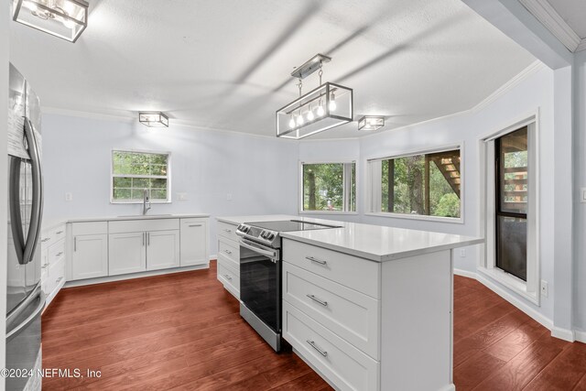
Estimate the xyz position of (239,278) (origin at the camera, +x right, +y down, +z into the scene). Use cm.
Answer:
(-51, 80, 272)

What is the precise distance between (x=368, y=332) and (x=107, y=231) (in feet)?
11.7

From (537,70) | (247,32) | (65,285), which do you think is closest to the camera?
(247,32)

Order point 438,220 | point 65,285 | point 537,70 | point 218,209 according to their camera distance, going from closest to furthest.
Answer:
point 537,70 < point 65,285 < point 438,220 < point 218,209

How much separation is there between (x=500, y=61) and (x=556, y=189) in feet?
3.79

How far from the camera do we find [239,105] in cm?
362

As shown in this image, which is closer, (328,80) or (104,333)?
(104,333)

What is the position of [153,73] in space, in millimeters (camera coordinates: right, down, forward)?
(-1325, -1156, 2688)

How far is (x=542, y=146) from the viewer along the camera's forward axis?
2424 millimetres

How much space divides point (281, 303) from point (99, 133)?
3797mm

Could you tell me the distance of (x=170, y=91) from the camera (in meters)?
3.15

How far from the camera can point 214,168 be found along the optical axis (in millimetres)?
4957

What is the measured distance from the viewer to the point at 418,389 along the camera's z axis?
1447 millimetres

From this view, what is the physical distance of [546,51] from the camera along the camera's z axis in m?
2.00

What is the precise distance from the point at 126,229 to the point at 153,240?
36 cm

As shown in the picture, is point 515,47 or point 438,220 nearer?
point 515,47

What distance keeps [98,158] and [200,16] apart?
127 inches

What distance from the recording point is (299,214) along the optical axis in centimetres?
578

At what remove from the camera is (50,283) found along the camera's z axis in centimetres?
282

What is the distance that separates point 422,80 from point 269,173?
329cm

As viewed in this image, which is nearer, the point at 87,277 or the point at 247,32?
the point at 247,32

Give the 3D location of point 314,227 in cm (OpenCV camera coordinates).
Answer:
(18, 26, 232)

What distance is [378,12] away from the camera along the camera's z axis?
1.76 meters
